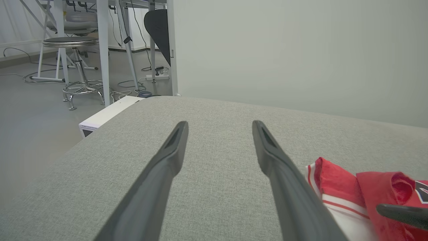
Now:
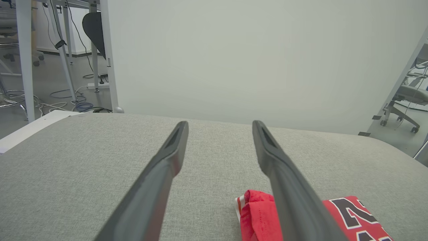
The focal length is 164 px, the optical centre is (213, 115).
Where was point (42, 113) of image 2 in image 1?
[113, 99]
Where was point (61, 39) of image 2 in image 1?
[127, 36]
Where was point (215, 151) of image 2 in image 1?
[276, 130]
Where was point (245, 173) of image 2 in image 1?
[308, 150]
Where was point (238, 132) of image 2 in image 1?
[296, 116]
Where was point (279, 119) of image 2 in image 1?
[336, 109]
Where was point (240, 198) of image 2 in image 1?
[311, 165]
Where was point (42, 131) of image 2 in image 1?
[130, 108]
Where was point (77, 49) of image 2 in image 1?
[135, 46]
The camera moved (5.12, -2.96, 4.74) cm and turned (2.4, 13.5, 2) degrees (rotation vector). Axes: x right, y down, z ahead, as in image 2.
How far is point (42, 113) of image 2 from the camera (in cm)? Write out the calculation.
Same point in image 1: (113, 99)
Lens distortion: too large to triangulate
Estimated depth: about 102.1 cm
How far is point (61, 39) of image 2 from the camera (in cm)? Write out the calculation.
Same point in image 1: (127, 36)
Lens distortion: too large to triangulate
Estimated depth: about 100.2 cm
